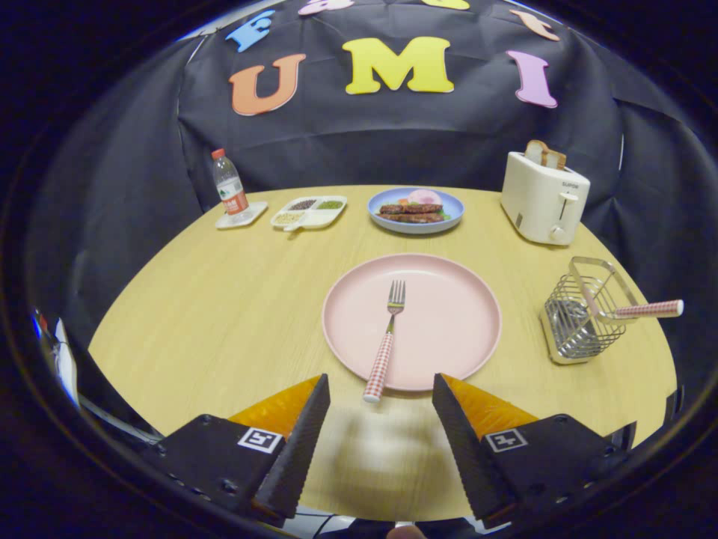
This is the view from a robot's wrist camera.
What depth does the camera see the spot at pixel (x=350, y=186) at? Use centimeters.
I'd estimate 68.6 centimeters.
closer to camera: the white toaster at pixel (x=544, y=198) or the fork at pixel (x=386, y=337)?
the fork
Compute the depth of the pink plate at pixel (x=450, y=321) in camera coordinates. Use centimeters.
Looks like 25.9 centimeters.
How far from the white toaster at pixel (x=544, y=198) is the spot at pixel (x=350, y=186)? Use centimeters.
~53.0 centimeters
